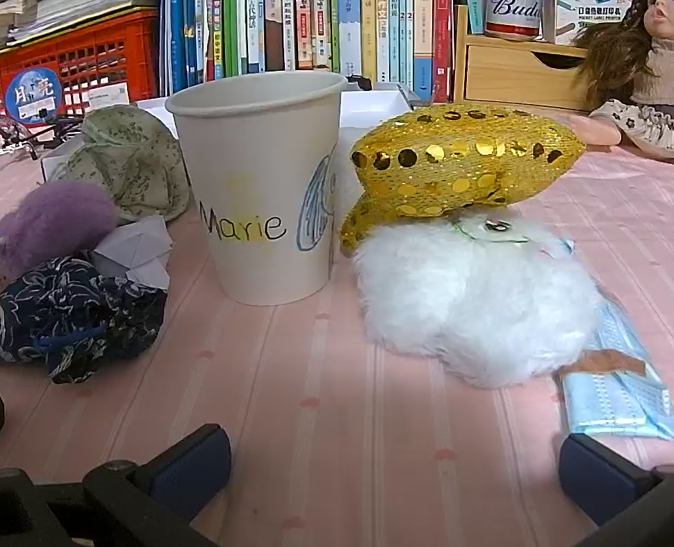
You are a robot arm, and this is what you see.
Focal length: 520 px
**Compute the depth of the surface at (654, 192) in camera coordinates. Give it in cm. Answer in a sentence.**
The surface at (654, 192) appears at a camera distance of 33.8 cm.

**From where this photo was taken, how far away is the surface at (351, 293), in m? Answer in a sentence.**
The distance from the camera to the surface at (351, 293) is 0.227 m.

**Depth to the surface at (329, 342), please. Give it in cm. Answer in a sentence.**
The surface at (329, 342) is at a depth of 19.8 cm.

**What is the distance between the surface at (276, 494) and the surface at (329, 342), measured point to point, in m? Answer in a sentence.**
The vector from the surface at (276, 494) to the surface at (329, 342) has a length of 0.072 m.

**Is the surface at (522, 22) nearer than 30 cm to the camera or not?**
No.

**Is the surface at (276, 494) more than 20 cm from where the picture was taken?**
No.

